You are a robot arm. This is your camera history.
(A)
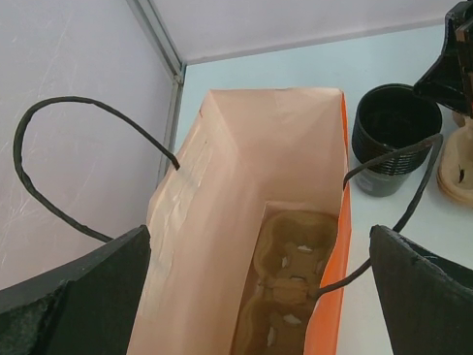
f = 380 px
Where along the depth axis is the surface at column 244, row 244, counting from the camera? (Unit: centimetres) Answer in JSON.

{"answer_cm": 44.3}

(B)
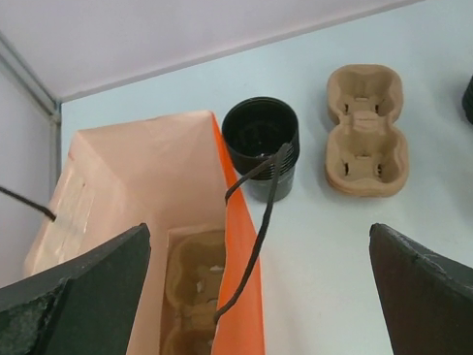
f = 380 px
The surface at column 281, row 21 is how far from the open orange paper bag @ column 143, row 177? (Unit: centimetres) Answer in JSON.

{"answer_cm": 48.1}

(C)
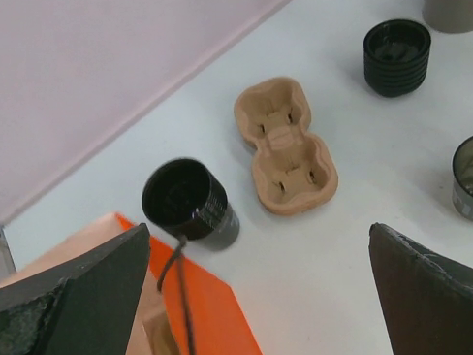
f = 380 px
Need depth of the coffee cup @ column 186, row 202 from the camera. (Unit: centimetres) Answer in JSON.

{"answer_cm": 50.1}

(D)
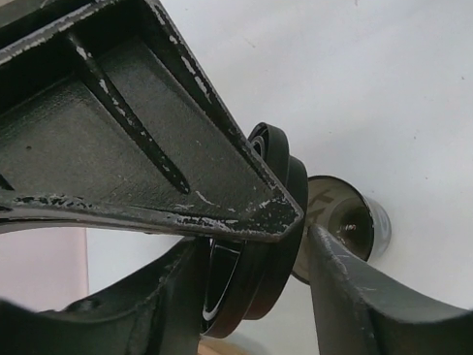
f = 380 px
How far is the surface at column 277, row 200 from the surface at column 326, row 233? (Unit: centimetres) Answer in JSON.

{"answer_cm": 3.0}

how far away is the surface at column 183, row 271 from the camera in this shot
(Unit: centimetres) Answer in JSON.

{"answer_cm": 10.3}

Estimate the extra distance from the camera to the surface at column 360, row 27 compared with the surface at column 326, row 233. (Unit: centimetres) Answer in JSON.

{"answer_cm": 26.1}

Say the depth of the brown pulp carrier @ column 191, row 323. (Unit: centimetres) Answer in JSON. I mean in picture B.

{"answer_cm": 43.6}

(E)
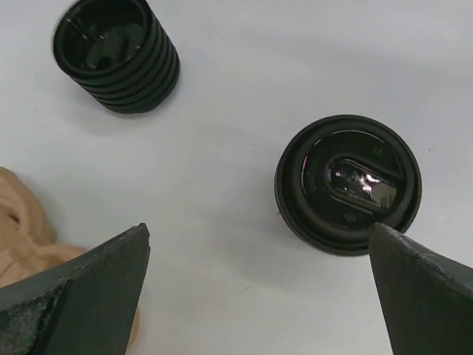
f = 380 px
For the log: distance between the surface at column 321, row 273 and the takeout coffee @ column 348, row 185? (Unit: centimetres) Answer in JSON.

{"answer_cm": 12.0}

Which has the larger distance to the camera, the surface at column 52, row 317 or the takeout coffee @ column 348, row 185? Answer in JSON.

{"answer": "takeout coffee @ column 348, row 185"}

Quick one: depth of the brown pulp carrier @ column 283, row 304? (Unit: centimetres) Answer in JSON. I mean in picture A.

{"answer_cm": 44.0}

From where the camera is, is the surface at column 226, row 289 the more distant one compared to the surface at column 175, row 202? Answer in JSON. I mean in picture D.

{"answer": true}

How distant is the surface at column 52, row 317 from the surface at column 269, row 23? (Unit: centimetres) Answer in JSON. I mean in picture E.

{"answer_cm": 36.0}

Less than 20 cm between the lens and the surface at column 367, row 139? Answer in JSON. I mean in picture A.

{"answer": false}

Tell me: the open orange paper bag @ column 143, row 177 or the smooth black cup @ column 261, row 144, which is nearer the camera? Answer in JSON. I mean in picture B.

{"answer": "open orange paper bag"}

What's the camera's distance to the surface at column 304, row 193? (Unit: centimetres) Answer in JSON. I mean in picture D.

{"answer_cm": 13.1}

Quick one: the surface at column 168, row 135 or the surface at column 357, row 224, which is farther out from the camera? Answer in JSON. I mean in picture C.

{"answer": "surface at column 168, row 135"}

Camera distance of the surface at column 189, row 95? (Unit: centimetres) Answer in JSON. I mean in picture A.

{"answer_cm": 70.1}

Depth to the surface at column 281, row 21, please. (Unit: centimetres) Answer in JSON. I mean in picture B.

{"answer_cm": 70.3}

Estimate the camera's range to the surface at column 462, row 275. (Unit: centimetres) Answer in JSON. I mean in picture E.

{"answer_cm": 8.9}

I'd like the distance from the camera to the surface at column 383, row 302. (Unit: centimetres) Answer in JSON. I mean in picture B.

{"answer_cm": 12.9}

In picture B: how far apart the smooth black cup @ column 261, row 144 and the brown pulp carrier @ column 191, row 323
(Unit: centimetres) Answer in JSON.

{"answer_cm": 23.7}

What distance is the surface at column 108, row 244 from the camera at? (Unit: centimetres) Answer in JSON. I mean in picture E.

{"answer_cm": 12.5}

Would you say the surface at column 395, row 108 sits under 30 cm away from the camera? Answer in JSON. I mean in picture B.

{"answer": false}

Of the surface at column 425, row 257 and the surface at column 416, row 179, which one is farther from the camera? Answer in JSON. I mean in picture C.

{"answer": "surface at column 416, row 179"}

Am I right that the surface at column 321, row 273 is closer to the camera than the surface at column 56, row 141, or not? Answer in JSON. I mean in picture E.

{"answer": true}

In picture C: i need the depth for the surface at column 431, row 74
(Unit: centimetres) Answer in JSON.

{"answer_cm": 55.5}

